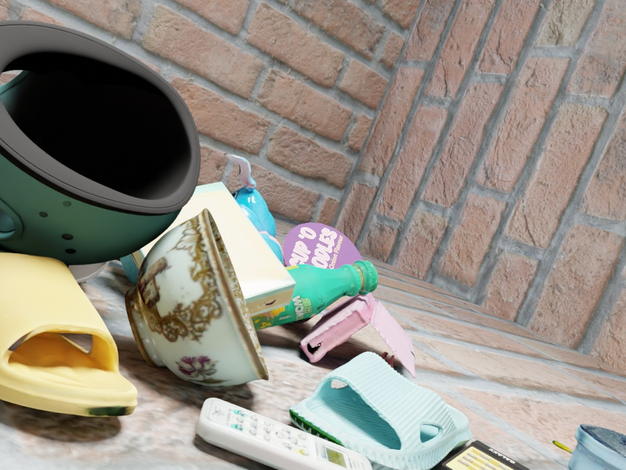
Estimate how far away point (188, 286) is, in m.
0.480
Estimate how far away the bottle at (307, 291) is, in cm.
74.7
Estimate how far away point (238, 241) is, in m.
0.668
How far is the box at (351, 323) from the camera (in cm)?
81.7
